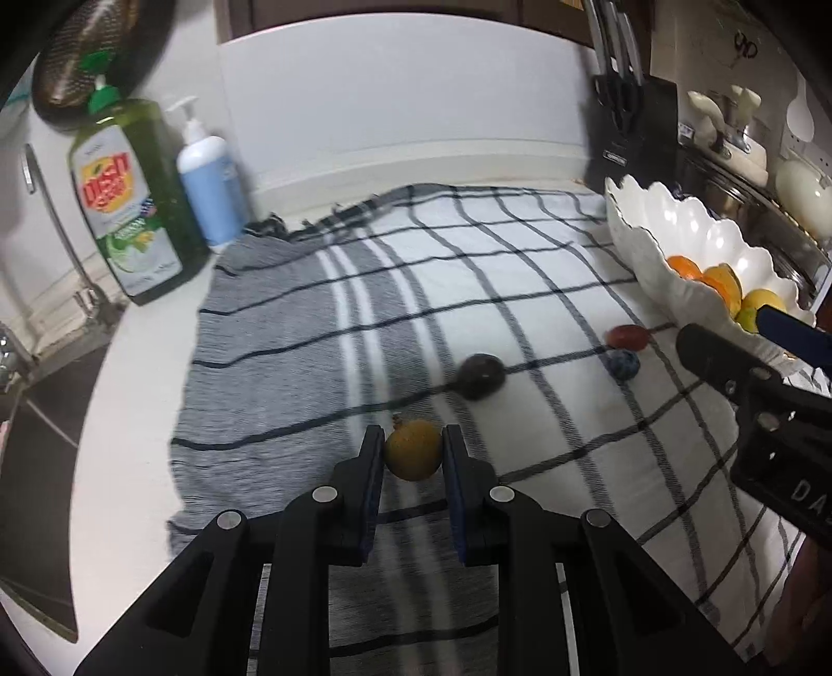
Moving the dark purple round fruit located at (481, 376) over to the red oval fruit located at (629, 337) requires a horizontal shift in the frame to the right.
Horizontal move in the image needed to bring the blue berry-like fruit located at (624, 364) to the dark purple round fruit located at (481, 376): left.
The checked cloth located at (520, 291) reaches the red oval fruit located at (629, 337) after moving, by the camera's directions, 66 millimeters right, 36 millimeters down and 51 millimeters back.
